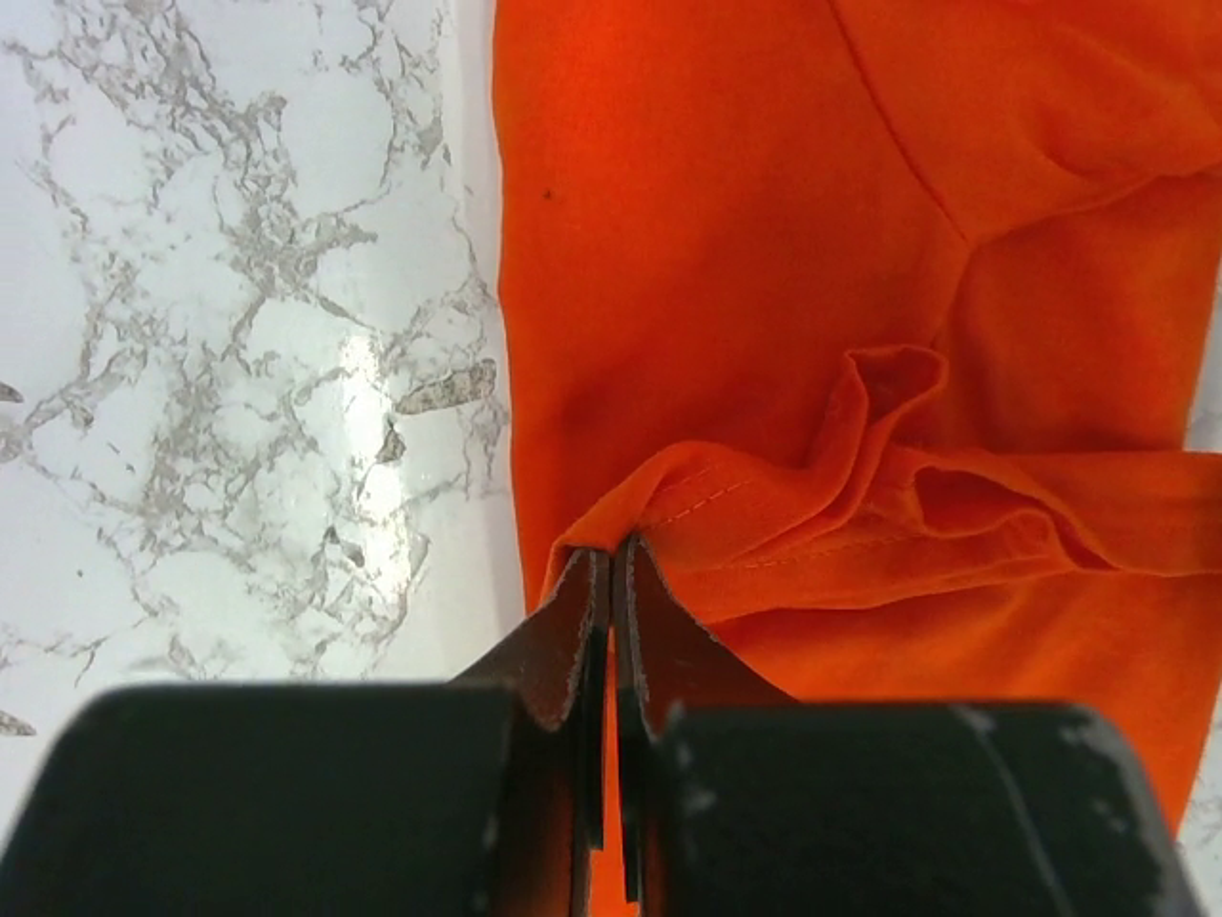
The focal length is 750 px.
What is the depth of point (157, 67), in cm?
16.5
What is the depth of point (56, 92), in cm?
16.4
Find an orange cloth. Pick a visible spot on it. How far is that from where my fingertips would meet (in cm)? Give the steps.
Where the fingertips would meet: pixel (613, 555), depth ≈ 14.9 cm
Orange cloth: pixel (860, 268), depth ≈ 18.4 cm
Forward = object depth − fingertip depth = 18.4 − 14.9 = 3.5 cm
Right of the fingertips ≈ 6.0 cm
Down from the fingertips ≈ -6.6 cm
Total distance = √(forward² + right² + down²) = √(3.5² + 6.0² + (-6.6)²) = 9.6 cm
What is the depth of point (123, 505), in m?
0.187
